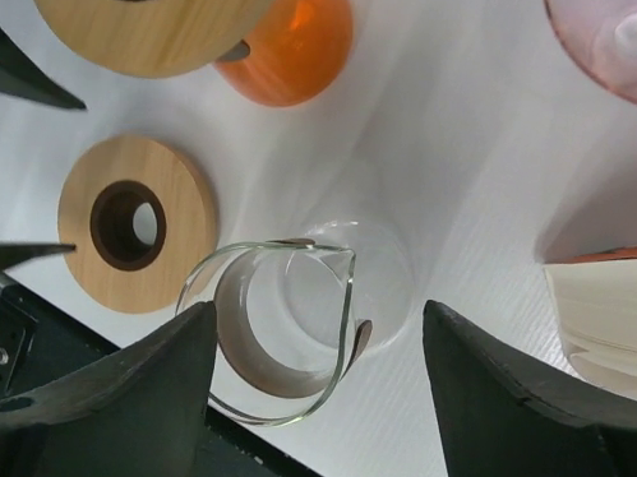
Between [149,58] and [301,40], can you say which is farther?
[301,40]

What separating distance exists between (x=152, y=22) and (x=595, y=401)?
7.42 inches

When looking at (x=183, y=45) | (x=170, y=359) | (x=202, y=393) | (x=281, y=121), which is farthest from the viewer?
(x=281, y=121)

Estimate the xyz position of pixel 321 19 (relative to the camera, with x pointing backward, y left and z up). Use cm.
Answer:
(-28.1, -0.1, 12.2)

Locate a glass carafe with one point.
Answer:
[290,332]

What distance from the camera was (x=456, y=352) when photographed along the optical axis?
111 mm

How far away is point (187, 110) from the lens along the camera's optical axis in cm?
34.6

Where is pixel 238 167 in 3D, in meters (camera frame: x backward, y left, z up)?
(-0.336, 0.054, 0.047)

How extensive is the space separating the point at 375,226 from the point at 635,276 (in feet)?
0.473

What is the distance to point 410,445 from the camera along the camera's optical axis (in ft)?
1.014

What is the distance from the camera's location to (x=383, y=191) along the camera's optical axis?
30.6 centimetres

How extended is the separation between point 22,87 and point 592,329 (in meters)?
0.322

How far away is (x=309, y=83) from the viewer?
299mm

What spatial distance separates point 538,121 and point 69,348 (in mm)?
367

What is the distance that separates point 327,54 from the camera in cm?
29.3

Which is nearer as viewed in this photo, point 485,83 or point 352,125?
point 485,83

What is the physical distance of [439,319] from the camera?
0.415ft

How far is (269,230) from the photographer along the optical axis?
0.331 meters
